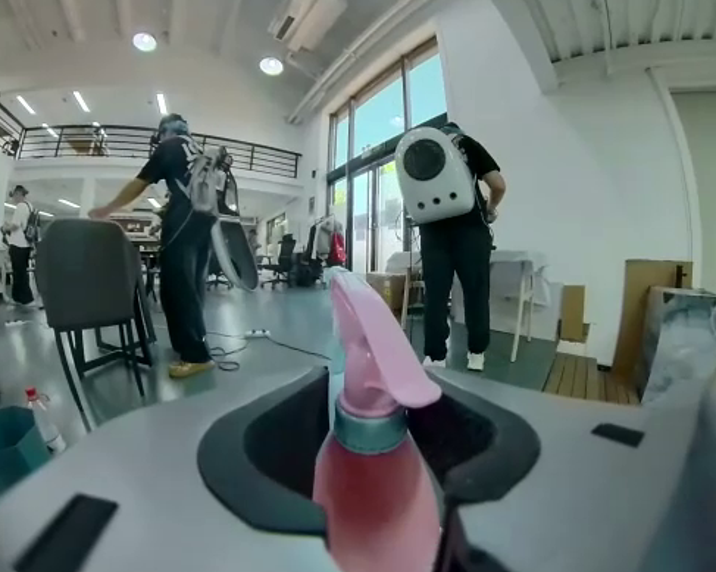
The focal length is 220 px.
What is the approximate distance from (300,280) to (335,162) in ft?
9.62

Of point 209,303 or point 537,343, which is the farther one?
point 209,303

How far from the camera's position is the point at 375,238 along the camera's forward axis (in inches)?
154.78

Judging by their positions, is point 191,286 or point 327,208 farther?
point 327,208

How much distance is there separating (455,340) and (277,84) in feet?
23.53

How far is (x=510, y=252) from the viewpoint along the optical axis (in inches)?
48.83

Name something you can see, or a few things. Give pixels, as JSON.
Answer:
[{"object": "pink spray bottle", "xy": [372, 506]}]

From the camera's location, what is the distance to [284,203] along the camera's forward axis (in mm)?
6040

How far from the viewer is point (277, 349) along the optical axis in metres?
1.58

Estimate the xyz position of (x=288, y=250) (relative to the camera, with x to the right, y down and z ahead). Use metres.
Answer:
(-1.488, -0.743, 4.611)

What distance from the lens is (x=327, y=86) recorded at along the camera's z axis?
3.84 m

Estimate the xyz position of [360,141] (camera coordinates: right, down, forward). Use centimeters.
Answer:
(4.2, -298.6, 403.1)

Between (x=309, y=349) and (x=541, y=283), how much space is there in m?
1.93

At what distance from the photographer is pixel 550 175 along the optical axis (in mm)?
1485

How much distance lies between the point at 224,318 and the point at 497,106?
3.86 metres

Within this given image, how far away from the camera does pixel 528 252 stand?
1147 millimetres

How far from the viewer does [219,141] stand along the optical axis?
4.19m

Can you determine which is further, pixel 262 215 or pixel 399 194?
pixel 262 215
